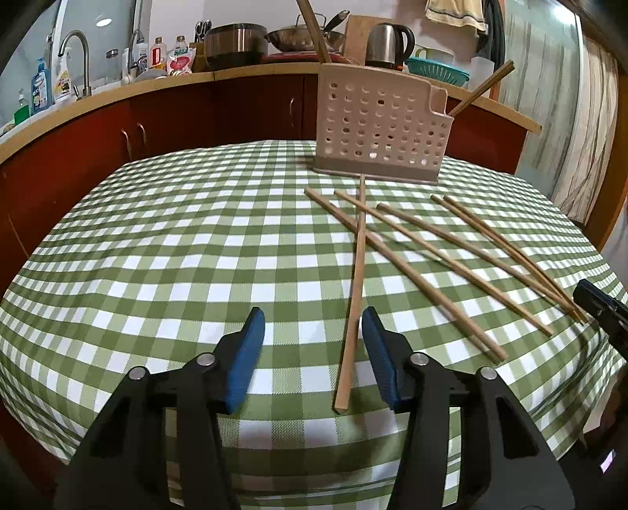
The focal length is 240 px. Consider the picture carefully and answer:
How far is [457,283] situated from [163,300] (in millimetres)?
213

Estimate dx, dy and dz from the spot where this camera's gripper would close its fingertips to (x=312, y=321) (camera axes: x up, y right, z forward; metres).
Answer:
(-0.005, -0.001, 0.006)

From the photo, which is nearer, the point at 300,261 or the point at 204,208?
the point at 300,261

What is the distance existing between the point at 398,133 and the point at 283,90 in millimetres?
574

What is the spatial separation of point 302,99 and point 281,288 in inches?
28.21

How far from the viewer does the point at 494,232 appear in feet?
0.735

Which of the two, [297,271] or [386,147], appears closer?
[297,271]

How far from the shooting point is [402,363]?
7.6 cm

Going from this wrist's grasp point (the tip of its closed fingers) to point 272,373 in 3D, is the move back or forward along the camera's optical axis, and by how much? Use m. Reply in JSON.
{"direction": "back", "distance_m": 0.020}

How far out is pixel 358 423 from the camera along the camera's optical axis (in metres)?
0.091

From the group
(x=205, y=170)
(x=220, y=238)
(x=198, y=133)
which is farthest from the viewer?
(x=198, y=133)

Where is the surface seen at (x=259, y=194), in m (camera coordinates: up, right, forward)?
(0.065, -0.060, 0.254)

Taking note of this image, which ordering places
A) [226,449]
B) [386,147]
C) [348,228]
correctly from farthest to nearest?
[386,147]
[348,228]
[226,449]

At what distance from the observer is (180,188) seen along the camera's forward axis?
268 mm

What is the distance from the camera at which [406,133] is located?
0.263 metres

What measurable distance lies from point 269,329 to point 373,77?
0.277m

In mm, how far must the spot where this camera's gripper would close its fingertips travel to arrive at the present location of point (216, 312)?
59

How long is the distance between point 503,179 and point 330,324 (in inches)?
21.99

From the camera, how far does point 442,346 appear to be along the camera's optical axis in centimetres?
12.4

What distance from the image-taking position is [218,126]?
0.789 metres

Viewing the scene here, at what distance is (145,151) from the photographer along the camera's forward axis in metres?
0.514

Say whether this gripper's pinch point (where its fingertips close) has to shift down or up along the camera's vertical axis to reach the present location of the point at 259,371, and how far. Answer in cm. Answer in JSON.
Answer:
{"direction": "down", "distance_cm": 2.5}

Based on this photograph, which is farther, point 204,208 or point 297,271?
point 204,208

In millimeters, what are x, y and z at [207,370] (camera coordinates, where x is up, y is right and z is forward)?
(-39, -36, 69)

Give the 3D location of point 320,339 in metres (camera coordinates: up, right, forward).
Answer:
(-0.047, 0.003, 0.128)

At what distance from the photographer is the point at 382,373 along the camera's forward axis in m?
0.079

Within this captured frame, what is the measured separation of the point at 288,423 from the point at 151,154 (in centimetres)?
74.4
